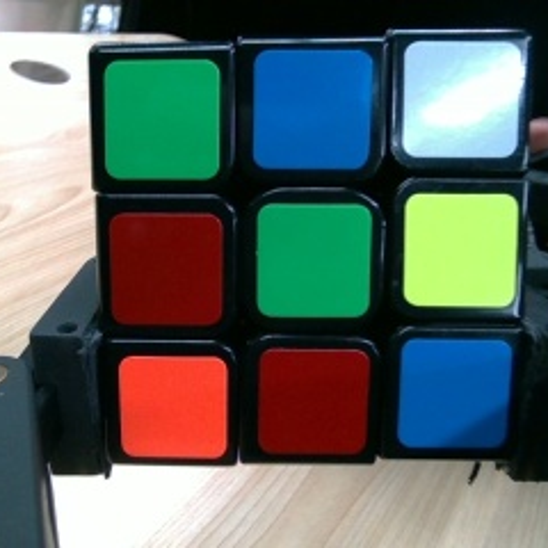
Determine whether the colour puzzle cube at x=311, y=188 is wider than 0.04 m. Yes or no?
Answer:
Yes.
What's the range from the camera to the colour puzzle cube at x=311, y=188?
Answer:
7.1 cm.
